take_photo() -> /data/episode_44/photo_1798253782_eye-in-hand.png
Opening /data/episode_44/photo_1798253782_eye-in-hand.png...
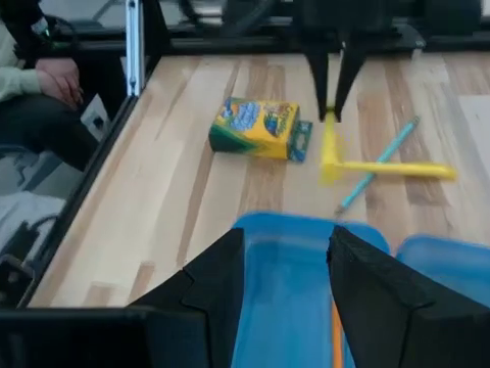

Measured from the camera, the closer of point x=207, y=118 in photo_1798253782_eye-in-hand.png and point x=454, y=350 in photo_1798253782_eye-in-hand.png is point x=454, y=350 in photo_1798253782_eye-in-hand.png.
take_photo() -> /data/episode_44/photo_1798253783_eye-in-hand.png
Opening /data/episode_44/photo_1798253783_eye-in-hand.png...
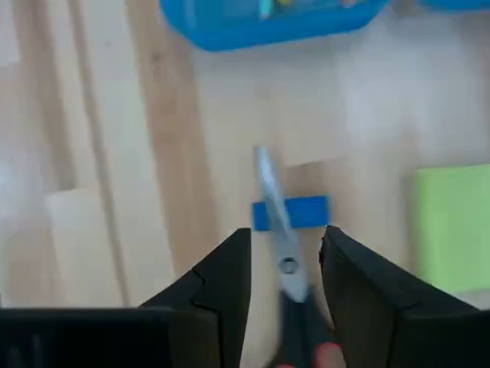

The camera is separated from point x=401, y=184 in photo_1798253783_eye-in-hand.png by 0.208 m.
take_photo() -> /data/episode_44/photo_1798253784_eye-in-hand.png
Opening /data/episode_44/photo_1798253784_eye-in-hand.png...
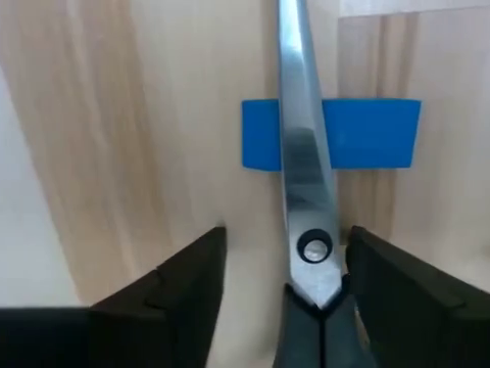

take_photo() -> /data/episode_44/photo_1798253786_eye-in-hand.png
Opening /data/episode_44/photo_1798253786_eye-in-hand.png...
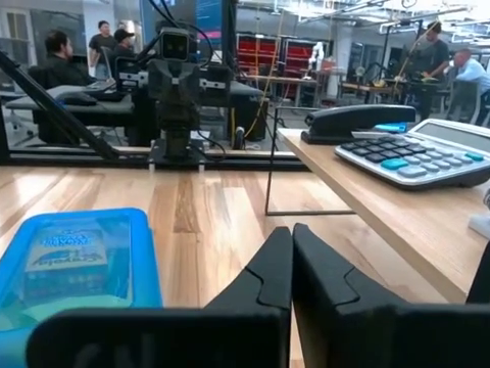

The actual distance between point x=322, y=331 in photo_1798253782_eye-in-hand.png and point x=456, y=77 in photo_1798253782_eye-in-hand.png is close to 0.407 m.
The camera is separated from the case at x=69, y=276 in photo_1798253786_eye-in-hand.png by 0.312 m.
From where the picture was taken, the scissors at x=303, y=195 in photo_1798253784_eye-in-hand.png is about 0.084 m away.
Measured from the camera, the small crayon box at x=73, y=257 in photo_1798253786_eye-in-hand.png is 0.335 m away.
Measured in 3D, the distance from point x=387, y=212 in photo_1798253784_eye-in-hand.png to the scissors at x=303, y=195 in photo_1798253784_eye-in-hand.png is 0.035 m.
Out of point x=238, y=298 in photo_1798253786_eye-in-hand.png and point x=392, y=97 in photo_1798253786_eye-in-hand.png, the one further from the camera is point x=392, y=97 in photo_1798253786_eye-in-hand.png.
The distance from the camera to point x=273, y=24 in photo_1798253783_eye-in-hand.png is 0.188 m.
